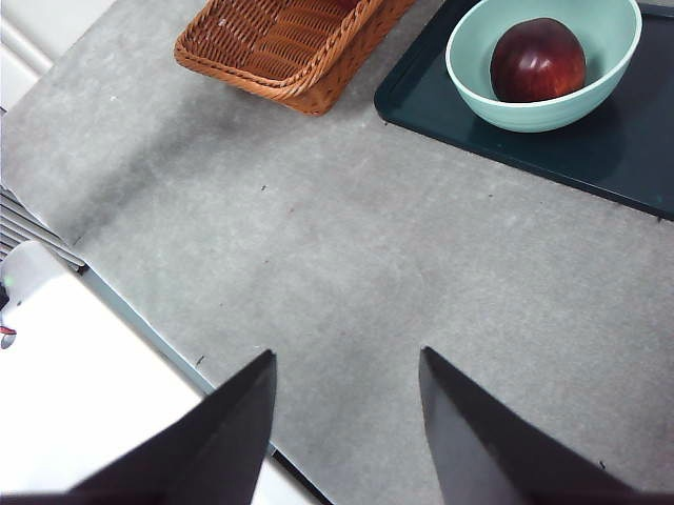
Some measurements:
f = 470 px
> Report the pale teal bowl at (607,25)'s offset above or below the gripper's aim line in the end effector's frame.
The up/down move of the end effector in its own frame that lines it up with the pale teal bowl at (607,25) is 9.8 centimetres up.
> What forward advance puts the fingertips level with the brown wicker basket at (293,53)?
I'd say 42.5 centimetres.
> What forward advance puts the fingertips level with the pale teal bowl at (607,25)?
I'd say 25.2 centimetres.
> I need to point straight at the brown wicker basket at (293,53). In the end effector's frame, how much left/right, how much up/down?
Move the gripper 5.3 centimetres left and 8.5 centimetres up.
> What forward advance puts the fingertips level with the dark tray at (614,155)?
I'd say 21.4 centimetres.
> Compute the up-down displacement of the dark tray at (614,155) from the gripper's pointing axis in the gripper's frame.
1.7 centimetres up in the tool frame.
